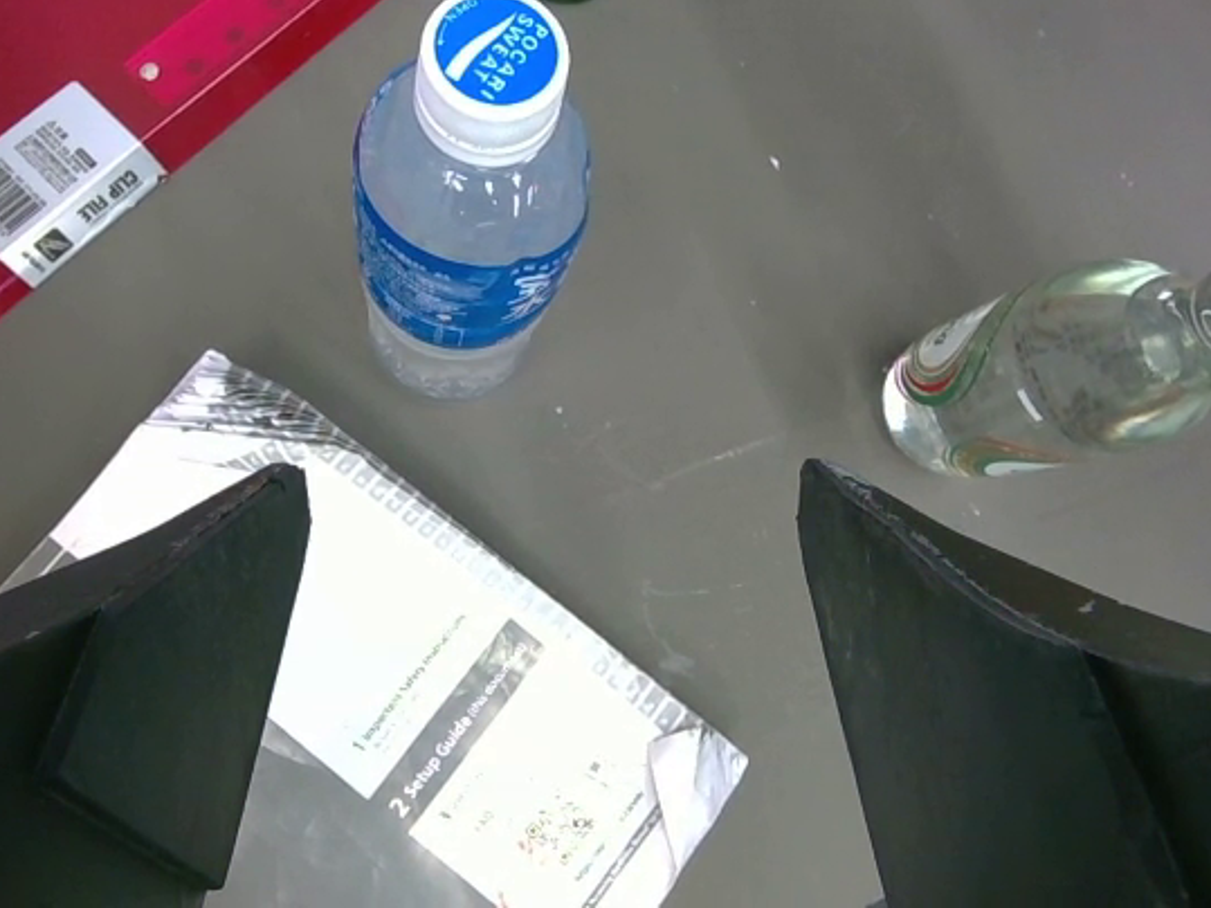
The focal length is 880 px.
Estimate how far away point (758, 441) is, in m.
0.375
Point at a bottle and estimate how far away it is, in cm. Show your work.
Pixel: (1108, 356)
Edge pixels: (1054, 277), (1093, 455)
Apparent size = sqrt((1093 - 1054)^2 + (455 - 277)^2) = 182 px
Actual size ≈ 5.9 cm
Depth = focal length * actual size / apparent size = 880 * 5.9 / 182 = 28.5 cm
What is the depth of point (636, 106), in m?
0.403
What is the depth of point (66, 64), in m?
0.362
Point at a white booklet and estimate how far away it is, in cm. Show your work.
Pixel: (479, 738)
Edge pixels: (278, 812), (487, 550)
Apparent size = sqrt((487 - 278)^2 + (812 - 550)^2) = 335 px
Actual size ≈ 11.8 cm
Depth = focal length * actual size / apparent size = 880 * 11.8 / 335 = 31.0 cm
